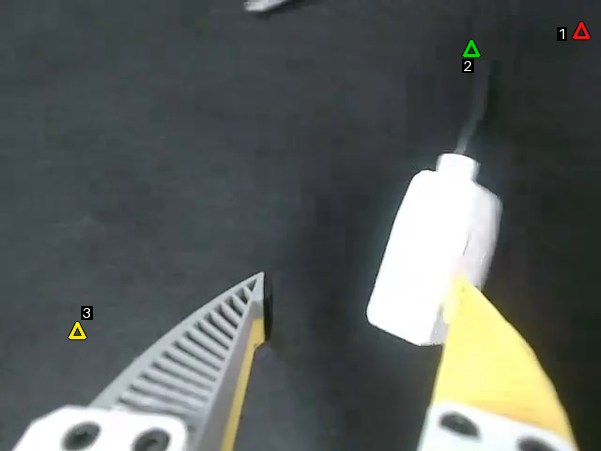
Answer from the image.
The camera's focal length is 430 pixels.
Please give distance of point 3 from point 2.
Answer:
~17.2cm.
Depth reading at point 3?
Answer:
~16.0cm.
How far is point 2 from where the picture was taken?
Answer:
~14.4cm.
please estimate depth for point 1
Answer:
~14.1cm.
